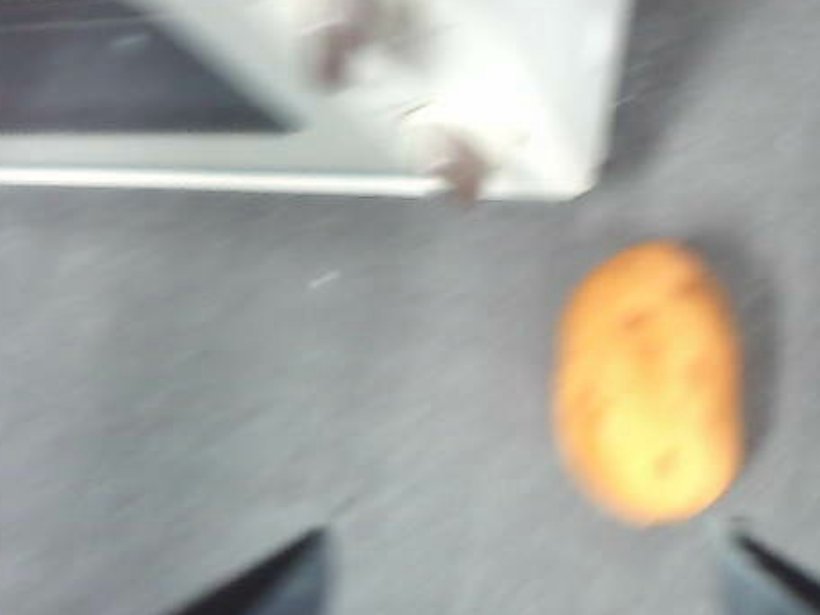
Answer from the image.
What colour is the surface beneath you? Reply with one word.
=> Grey
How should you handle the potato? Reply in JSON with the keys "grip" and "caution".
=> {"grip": "close the jaws across its narrower sides with gentle, firm pressure", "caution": "it is rounded and may roll, so avoid nudging it before gripping"}
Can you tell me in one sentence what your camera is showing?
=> A blurry view of a yellow-orange potato lying on a grey surface, with part of a white object with a dark panel and some brownish marks near the top left, and the dark tips of a gripper at the bottom.
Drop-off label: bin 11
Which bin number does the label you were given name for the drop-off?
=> Bin 11
What's the forward offset of the potato at (x=645, y=381) from the fingertips along the tool axis? I need it in centimetres.
=> 12.8 cm
